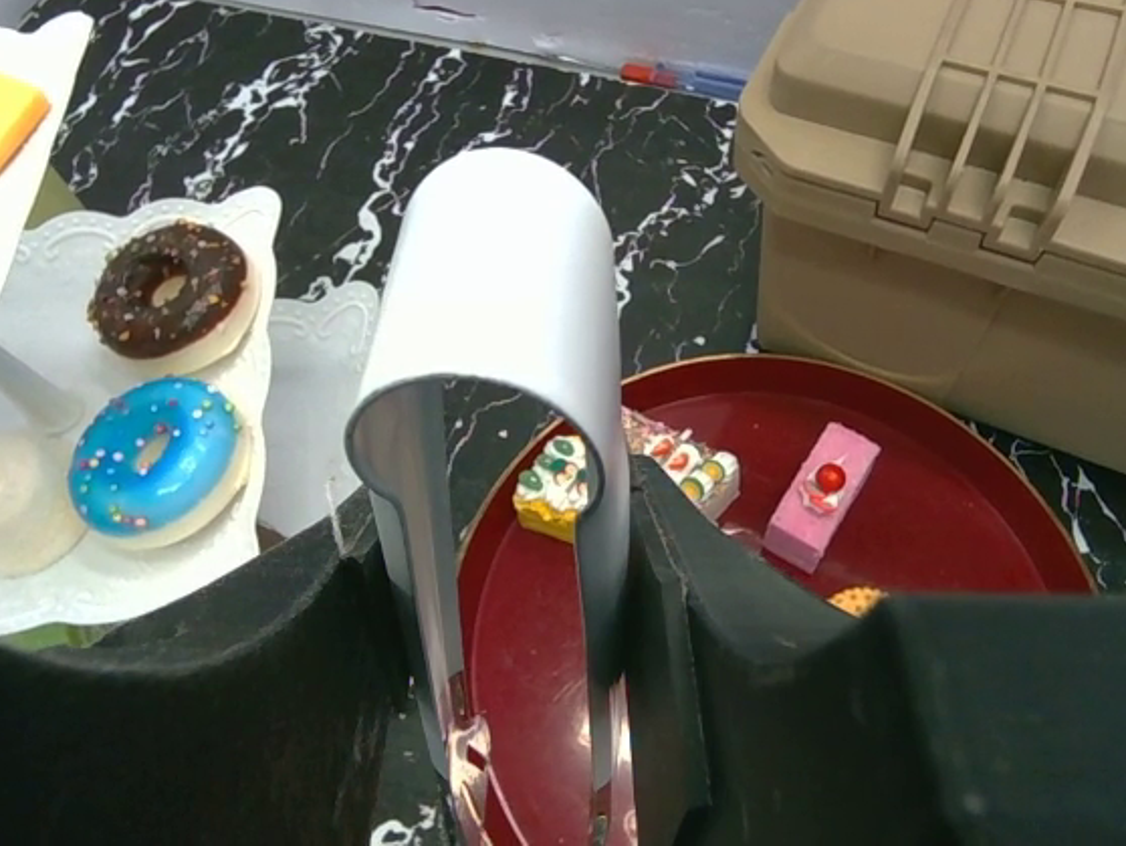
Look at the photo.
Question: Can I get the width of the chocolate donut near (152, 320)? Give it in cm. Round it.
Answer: 6 cm

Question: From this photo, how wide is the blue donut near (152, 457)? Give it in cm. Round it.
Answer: 7 cm

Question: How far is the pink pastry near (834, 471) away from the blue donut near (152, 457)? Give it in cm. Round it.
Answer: 29 cm

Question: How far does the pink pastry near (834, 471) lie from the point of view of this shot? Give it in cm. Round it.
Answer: 41 cm

